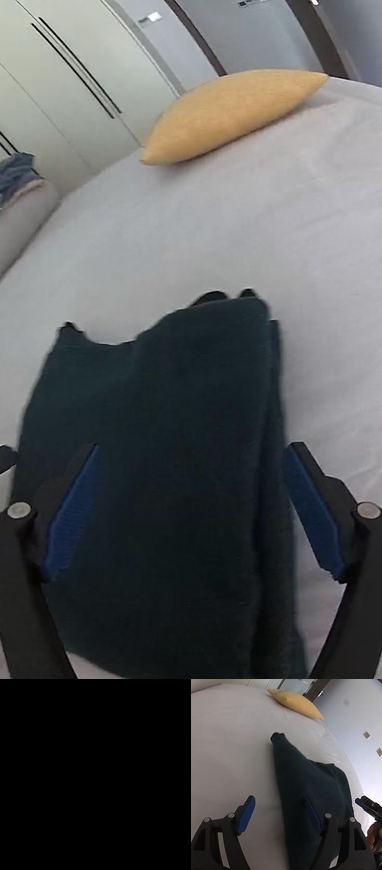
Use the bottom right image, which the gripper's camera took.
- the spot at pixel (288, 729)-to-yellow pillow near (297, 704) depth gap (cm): 9
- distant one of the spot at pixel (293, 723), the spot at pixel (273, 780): spot at pixel (293, 723)
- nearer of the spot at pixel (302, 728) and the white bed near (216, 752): white bed near (216, 752)
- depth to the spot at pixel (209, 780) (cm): 15
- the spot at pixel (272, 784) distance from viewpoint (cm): 23
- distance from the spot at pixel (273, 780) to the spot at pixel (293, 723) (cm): 44
